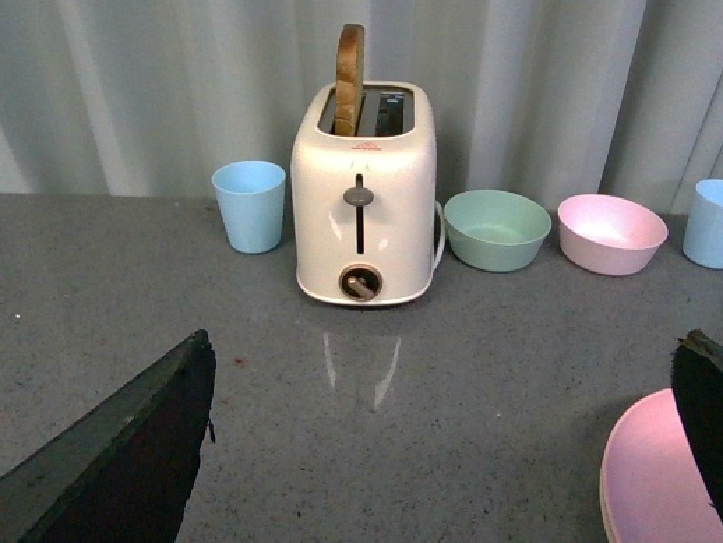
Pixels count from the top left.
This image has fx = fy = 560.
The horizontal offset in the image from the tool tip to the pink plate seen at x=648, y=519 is 6 inches to the right.
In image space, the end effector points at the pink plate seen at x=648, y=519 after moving down.
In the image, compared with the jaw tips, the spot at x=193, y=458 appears lower.
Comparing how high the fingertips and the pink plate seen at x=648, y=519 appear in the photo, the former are higher.
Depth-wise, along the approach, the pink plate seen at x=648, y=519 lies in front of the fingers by 6 inches.
